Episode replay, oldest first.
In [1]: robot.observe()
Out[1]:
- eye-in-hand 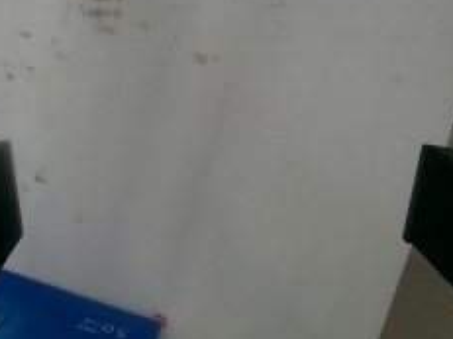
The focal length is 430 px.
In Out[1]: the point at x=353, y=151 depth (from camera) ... 28.5 cm
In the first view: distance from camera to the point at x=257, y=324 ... 30.8 cm
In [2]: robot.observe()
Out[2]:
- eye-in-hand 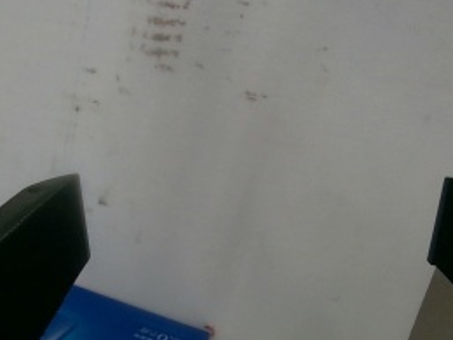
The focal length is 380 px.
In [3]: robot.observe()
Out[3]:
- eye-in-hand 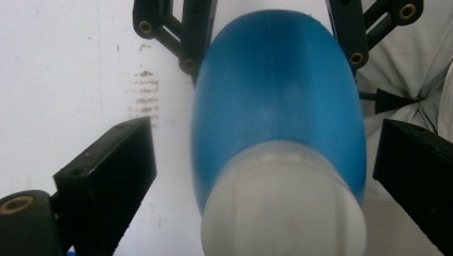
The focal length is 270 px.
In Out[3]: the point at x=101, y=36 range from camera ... 34.4 cm
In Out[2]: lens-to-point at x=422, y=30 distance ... 25.7 cm
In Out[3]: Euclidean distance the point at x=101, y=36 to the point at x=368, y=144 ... 44.3 cm
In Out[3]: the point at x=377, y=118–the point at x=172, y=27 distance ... 49.5 cm
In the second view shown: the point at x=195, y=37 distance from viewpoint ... 27.8 cm
